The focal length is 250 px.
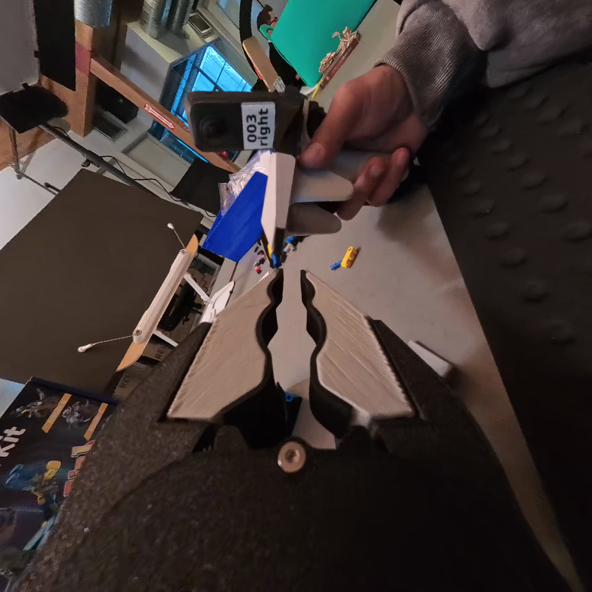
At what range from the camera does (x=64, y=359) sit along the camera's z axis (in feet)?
1.37

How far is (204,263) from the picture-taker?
4130 millimetres

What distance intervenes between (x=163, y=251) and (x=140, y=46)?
6006 millimetres

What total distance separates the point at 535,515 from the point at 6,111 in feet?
3.53

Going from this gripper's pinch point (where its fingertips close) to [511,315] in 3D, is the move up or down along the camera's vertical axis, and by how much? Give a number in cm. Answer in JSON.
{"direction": "down", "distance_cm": 2.4}

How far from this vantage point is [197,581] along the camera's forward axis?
3.7 cm

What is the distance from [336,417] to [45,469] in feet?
1.42

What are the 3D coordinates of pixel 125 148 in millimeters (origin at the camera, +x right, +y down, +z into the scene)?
(-3154, -2726, 4599)

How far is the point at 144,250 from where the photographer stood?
531 mm

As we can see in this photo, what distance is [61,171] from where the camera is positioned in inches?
145.74

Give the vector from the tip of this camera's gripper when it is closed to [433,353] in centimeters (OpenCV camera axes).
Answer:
(8.5, 5.0, 0.2)

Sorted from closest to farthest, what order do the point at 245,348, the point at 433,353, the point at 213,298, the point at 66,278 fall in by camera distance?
the point at 245,348
the point at 433,353
the point at 66,278
the point at 213,298

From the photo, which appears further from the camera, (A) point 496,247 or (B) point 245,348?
(A) point 496,247

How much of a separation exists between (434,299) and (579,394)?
0.09 metres

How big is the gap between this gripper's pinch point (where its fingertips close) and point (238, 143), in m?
0.17

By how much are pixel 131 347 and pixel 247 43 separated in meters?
1.56

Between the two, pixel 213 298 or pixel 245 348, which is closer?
pixel 245 348

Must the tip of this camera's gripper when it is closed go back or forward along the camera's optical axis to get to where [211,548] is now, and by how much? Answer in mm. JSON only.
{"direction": "back", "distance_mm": 113}

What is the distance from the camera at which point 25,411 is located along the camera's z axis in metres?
0.31

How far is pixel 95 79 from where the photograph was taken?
12.048 feet

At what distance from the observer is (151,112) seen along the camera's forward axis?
12.288ft

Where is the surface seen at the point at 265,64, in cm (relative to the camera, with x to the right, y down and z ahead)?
(-16.8, -128.3, 137.5)

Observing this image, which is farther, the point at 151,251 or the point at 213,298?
the point at 213,298

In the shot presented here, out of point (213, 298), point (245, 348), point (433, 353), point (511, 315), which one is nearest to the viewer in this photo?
point (245, 348)

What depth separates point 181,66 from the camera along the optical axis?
480.6 centimetres

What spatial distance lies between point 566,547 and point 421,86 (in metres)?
0.27

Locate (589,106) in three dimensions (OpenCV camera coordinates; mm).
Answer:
(155, -100, 131)
